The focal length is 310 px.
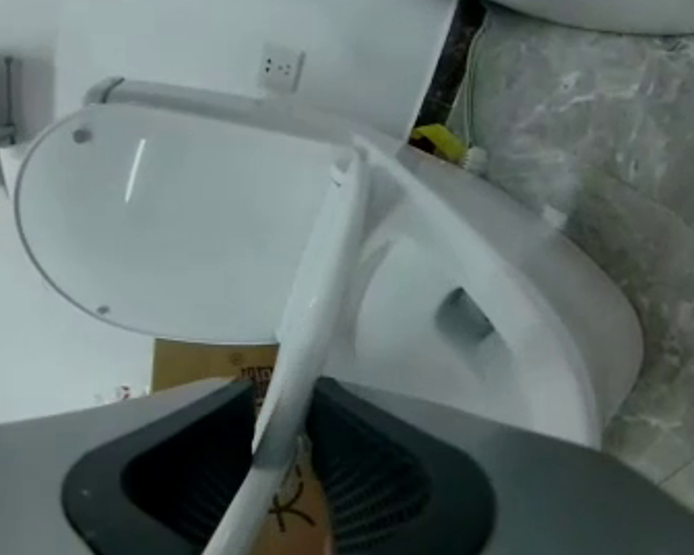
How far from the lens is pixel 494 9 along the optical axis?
0.539 meters

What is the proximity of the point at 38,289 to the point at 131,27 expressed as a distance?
0.686 meters

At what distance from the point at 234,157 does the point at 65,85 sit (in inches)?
17.29

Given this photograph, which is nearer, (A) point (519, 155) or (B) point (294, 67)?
(B) point (294, 67)

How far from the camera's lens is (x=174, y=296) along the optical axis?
0.397 metres

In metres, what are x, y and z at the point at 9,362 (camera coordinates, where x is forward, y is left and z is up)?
(0.680, 1.096, -0.343)

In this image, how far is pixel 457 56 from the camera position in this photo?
61.4 cm

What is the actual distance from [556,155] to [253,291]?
567mm

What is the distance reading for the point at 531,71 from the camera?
0.508 m

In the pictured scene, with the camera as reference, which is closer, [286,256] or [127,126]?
[127,126]

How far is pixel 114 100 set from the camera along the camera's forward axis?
222 mm

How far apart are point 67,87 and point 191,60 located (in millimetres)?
242

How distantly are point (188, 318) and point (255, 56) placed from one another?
480 mm

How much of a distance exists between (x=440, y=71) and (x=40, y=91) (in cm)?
84.4

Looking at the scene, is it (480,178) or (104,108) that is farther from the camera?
(480,178)

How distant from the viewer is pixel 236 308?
440 millimetres

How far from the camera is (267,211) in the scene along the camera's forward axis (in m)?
0.348

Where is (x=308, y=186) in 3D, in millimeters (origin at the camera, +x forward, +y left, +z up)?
(340, 42, 102)

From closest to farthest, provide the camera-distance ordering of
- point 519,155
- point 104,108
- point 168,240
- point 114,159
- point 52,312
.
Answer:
1. point 104,108
2. point 114,159
3. point 168,240
4. point 519,155
5. point 52,312

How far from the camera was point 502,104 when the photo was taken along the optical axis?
0.577 metres

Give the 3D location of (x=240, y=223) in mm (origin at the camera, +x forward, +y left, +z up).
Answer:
(349, 125, 62)

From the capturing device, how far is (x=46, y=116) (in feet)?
1.193

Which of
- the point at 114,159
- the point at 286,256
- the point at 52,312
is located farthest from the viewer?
the point at 52,312
